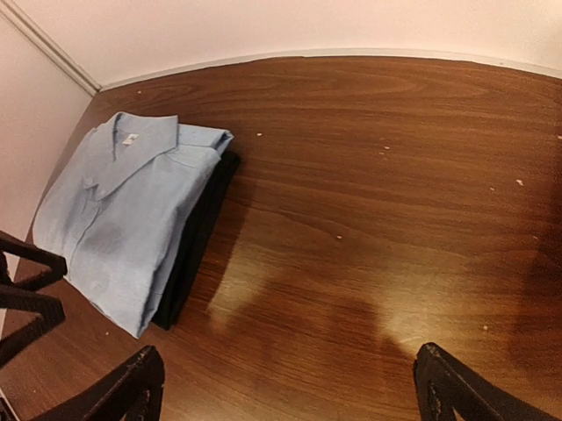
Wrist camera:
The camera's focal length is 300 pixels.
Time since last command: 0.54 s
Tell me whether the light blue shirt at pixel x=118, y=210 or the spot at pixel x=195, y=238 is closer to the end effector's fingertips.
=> the spot at pixel x=195, y=238
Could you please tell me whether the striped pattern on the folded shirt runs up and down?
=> It's plain, not striped.
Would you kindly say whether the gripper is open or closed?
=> It looks open.
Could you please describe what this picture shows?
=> A folded light blue garment rests on a black object on a brown wood-grain surface, with dark gripper parts visible at the edges of the view.
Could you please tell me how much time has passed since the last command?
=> It has been 0.54 s since the last command.
